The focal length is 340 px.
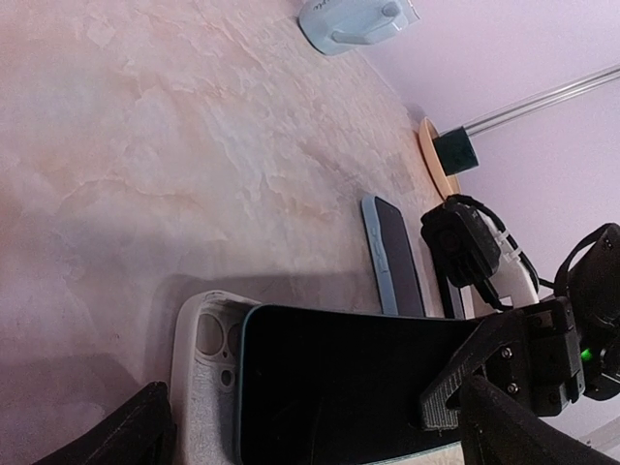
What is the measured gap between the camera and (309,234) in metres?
0.208

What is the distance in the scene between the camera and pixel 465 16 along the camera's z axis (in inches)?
18.21

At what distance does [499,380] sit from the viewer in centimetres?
15.8

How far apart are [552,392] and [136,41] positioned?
286 mm

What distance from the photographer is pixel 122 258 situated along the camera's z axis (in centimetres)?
10.7

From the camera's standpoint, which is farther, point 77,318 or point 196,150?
point 196,150

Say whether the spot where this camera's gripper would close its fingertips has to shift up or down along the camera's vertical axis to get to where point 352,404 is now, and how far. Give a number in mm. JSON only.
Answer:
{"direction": "down", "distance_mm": 20}

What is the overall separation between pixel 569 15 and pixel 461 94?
31.5 cm

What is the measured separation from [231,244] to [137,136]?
0.064m

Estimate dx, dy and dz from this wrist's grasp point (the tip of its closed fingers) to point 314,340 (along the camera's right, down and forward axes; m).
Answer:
(0.000, -0.007, 0.039)

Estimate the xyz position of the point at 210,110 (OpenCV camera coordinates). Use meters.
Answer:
(-0.053, -0.065, 0.168)

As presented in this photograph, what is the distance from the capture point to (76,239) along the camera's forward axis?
9.4 cm

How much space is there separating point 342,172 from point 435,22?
40.8 centimetres

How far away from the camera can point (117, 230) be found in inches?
4.26

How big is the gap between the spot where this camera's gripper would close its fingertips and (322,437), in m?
0.039

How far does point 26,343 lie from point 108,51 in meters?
0.124

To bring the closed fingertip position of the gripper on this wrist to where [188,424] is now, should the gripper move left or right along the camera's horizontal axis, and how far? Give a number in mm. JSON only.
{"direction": "left", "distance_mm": 42}

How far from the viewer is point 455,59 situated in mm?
566

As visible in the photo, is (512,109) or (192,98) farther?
(512,109)

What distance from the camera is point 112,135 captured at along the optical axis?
115 millimetres

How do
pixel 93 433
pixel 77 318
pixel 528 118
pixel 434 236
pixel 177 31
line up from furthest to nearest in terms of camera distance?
pixel 528 118 → pixel 434 236 → pixel 177 31 → pixel 77 318 → pixel 93 433

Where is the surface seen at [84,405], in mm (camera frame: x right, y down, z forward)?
(-68, 52, 78)

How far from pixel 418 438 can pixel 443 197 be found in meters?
0.545

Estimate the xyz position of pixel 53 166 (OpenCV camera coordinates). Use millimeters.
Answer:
(-87, -23, 92)

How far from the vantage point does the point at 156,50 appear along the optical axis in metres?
0.145

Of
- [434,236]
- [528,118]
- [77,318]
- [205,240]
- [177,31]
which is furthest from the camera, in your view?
[528,118]

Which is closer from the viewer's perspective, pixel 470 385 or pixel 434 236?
pixel 470 385
